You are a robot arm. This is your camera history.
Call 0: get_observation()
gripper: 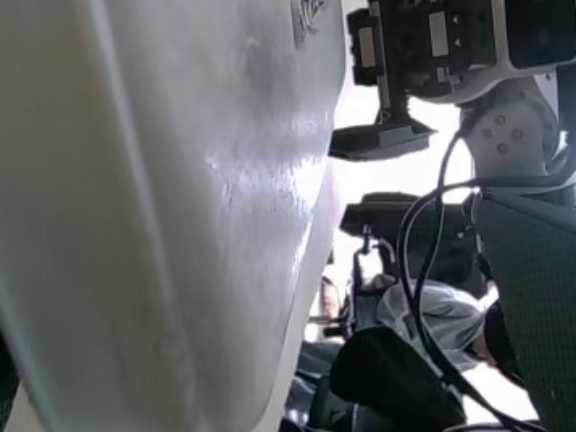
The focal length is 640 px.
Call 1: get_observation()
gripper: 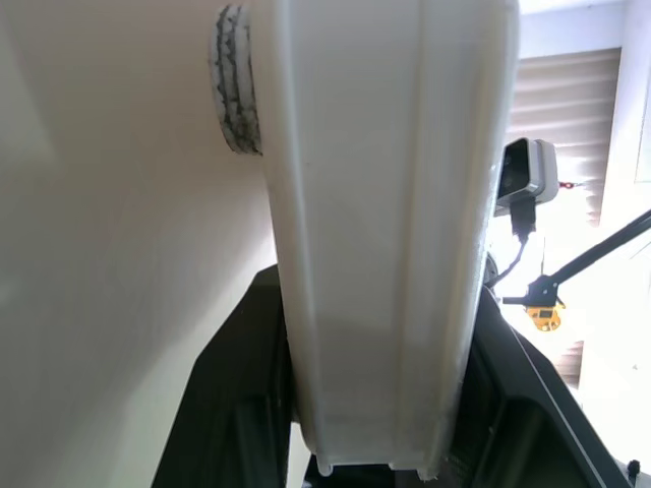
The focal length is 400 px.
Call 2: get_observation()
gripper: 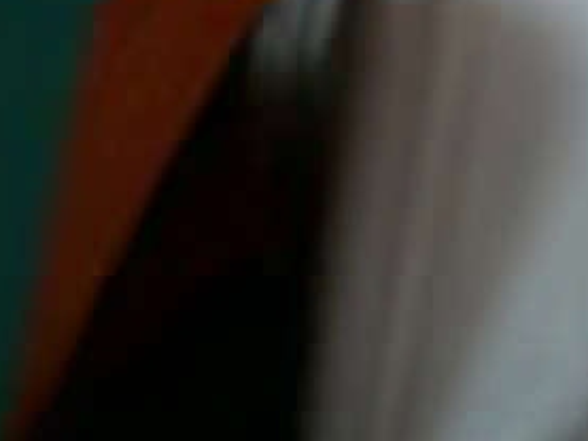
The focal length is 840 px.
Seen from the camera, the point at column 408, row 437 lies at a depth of 2.3 in.
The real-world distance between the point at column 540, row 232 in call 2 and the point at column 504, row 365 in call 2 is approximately 0.4 in.
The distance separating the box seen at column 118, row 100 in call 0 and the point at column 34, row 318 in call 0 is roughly 1.0 in.
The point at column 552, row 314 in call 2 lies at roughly 2.1 in from the camera.
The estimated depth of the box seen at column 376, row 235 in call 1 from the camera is 2.2 in.
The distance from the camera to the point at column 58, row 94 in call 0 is 2.2 in.
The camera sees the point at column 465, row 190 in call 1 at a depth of 2.2 in.
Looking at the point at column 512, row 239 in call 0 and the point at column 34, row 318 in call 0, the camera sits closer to the point at column 34, row 318 in call 0.
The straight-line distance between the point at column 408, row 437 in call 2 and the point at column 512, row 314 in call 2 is 0.5 in.
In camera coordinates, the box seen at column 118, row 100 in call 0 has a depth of 2.2 in.
